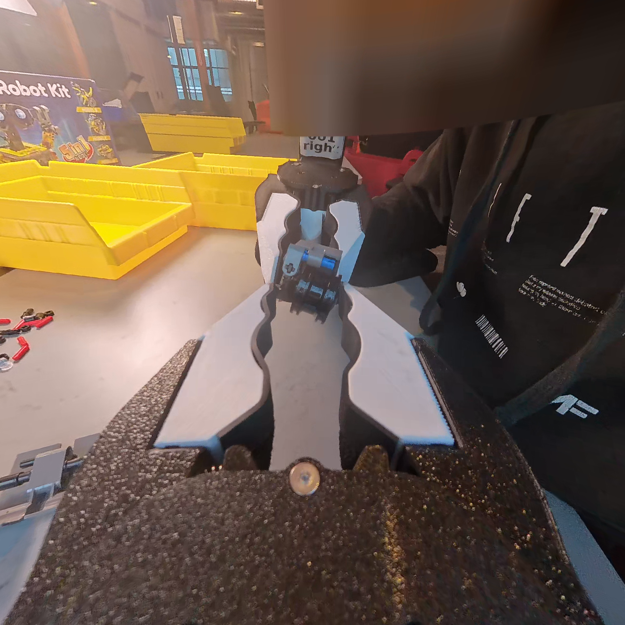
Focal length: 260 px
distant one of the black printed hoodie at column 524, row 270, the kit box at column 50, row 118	the kit box
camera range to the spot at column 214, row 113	3067 mm
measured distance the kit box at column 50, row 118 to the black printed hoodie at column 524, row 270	761 mm
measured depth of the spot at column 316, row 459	183 mm
